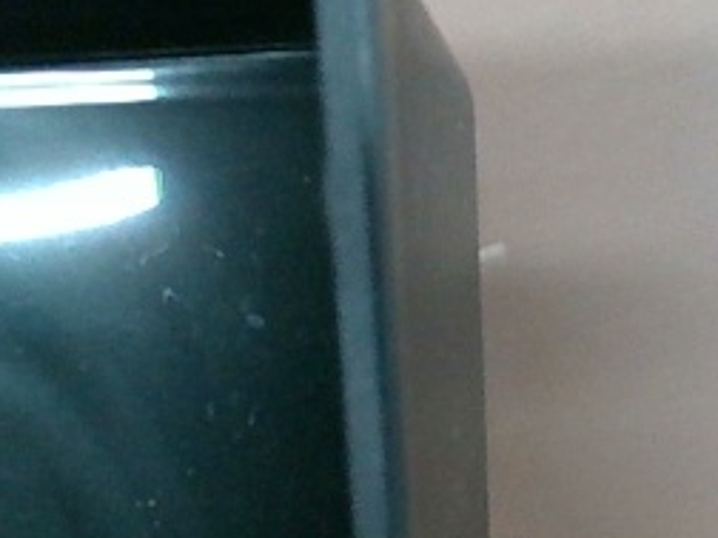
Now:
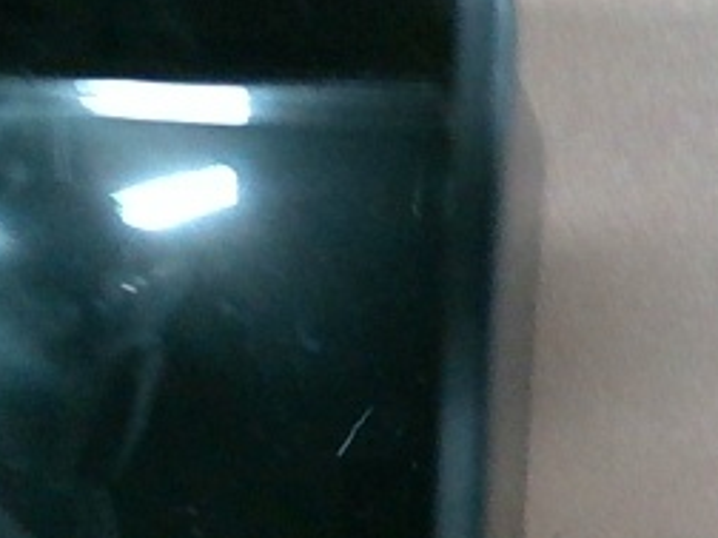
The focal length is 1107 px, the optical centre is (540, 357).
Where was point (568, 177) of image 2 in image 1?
hidden
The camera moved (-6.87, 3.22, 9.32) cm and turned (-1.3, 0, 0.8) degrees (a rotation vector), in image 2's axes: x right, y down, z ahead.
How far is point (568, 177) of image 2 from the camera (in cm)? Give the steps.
In image 1: hidden, so can't triangulate
Depth by eye ≈ 17.6 cm
